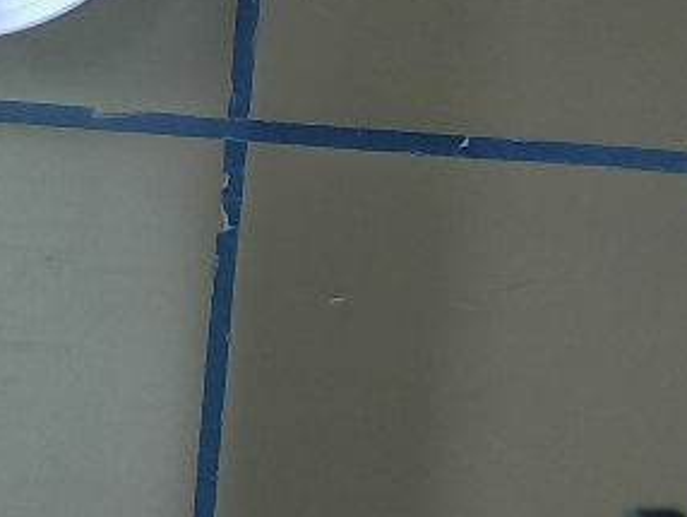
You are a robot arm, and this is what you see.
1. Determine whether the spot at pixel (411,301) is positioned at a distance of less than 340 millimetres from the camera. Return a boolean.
false
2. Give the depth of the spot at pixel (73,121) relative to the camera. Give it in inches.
19.0 inches
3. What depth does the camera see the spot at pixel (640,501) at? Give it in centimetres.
56.0 centimetres
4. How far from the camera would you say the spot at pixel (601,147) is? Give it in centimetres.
51.9 centimetres
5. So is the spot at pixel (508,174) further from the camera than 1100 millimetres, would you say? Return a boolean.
false
